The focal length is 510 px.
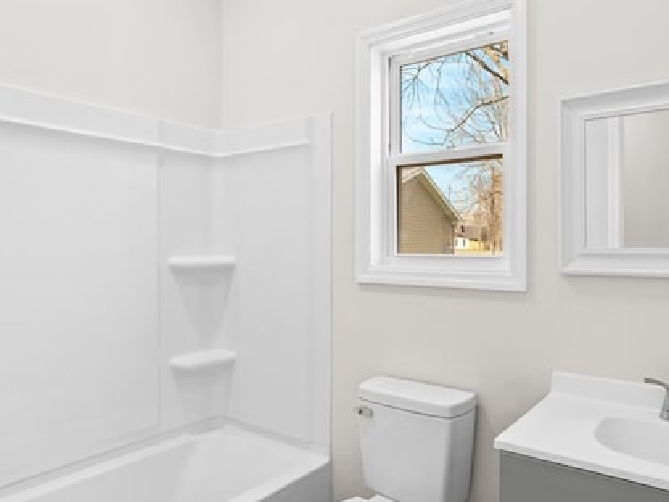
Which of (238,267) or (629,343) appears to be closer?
(629,343)

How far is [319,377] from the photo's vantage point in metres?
2.26

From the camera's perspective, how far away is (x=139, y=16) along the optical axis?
2439mm

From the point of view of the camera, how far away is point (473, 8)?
178 centimetres

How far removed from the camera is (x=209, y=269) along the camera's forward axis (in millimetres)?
2605

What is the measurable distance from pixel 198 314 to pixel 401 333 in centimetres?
110

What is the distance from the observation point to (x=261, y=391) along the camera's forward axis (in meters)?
2.49

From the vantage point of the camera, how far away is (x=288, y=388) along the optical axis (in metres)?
2.37

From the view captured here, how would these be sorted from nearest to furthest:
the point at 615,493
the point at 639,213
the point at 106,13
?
the point at 615,493 < the point at 639,213 < the point at 106,13

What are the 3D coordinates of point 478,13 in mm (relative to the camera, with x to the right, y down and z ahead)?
(511, -834, 1777)

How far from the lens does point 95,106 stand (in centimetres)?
222

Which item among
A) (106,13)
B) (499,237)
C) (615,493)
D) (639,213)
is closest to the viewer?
(615,493)

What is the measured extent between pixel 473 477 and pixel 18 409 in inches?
65.4

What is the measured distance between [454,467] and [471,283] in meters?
0.63

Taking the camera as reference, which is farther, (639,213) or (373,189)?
(373,189)

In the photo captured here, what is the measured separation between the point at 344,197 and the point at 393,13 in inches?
29.3

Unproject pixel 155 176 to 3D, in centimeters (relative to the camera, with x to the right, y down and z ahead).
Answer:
(-78, -33, 242)

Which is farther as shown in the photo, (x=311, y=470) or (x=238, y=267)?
(x=238, y=267)

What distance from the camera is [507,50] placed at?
1.85 metres

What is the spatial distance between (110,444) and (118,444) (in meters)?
0.04

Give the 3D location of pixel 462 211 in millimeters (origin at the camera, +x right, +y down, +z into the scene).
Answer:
(507, -154, 1972)

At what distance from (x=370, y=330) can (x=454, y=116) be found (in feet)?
3.03

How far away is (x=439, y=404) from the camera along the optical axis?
65.8 inches
